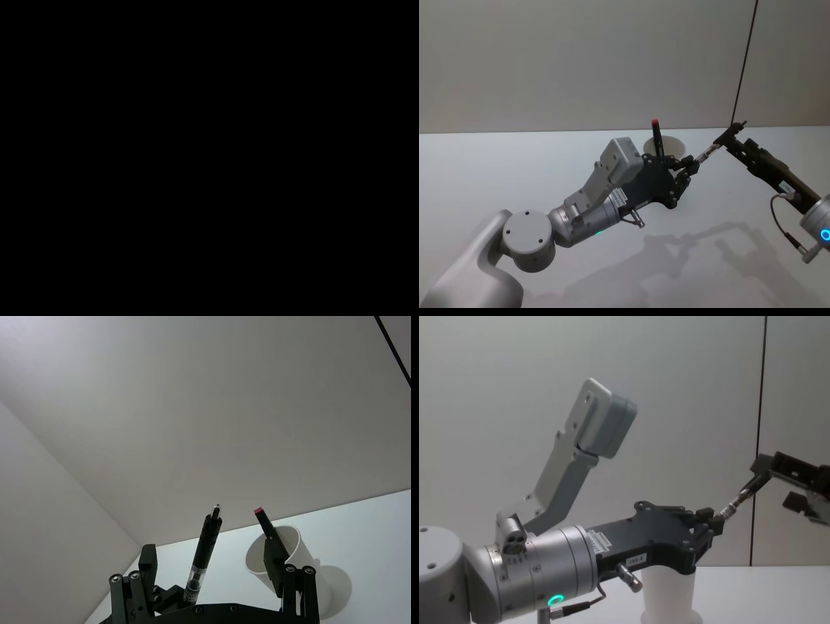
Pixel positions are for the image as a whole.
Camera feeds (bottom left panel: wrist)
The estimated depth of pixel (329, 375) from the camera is 45.2cm.
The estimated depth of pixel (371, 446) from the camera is 47.4cm.
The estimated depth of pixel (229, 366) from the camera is 53.4cm.
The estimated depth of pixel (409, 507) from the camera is 47.9cm.
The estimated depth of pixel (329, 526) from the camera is 55.9cm.
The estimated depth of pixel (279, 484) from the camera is 62.0cm.
